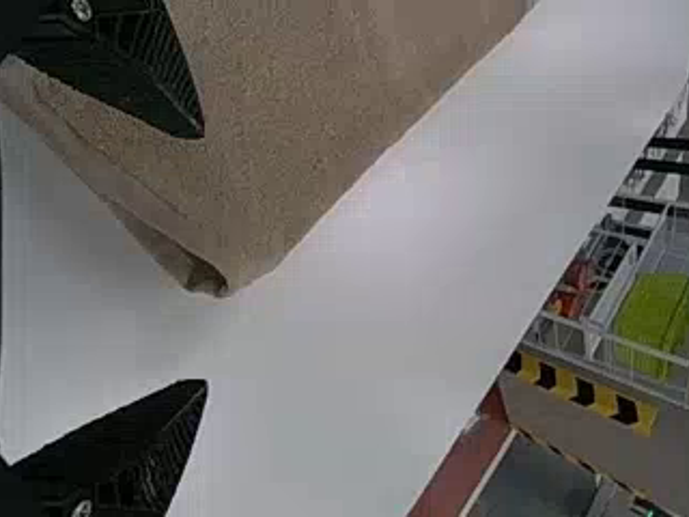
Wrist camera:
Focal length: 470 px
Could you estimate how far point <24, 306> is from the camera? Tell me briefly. Point <24, 306> lies at roughly 23.2 cm from the camera.
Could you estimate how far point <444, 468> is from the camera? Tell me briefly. Point <444, 468> lies at roughly 238.3 cm from the camera.
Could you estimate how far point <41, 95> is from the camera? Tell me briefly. Point <41, 95> lies at roughly 21.2 cm from the camera.
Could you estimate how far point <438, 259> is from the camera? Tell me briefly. Point <438, 259> lies at roughly 45.6 cm from the camera.
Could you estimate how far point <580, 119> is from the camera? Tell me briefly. Point <580, 119> lies at roughly 60.6 cm from the camera.
